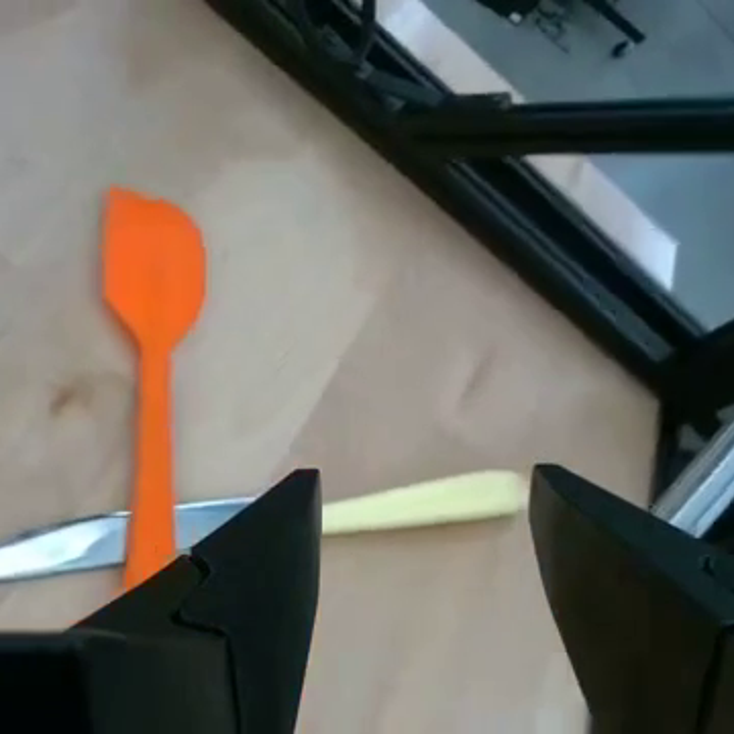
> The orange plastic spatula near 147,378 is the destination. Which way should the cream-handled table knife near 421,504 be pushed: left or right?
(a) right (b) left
(b)
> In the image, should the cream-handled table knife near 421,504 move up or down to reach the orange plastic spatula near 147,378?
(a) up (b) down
(a)
